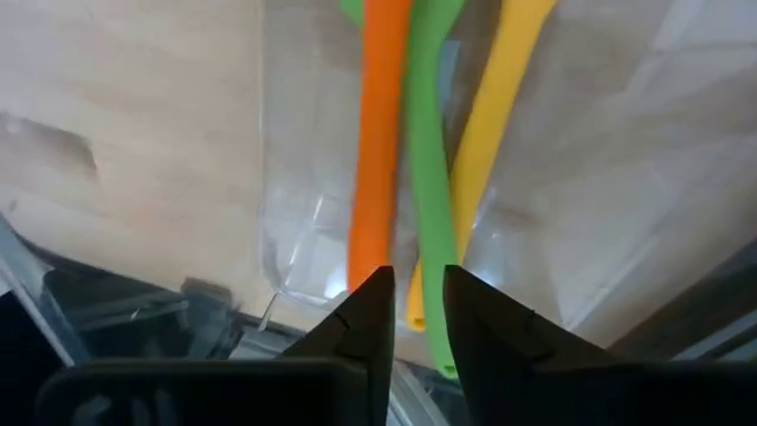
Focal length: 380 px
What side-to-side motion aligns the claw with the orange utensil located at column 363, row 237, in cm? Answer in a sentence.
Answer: The lateral offset of the orange utensil located at column 363, row 237 from the gripper fingertips is 1.7 centimeters left.
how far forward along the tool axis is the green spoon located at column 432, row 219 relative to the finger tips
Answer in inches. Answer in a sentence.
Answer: In the gripper's forward direction, the gap from the tips to the green spoon located at column 432, row 219 measures 1.0 inches.
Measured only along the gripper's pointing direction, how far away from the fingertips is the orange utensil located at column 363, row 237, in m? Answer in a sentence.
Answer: Projected onto the approach axis, the distance from the fingertips to the orange utensil located at column 363, row 237 comes to 0.031 meters.
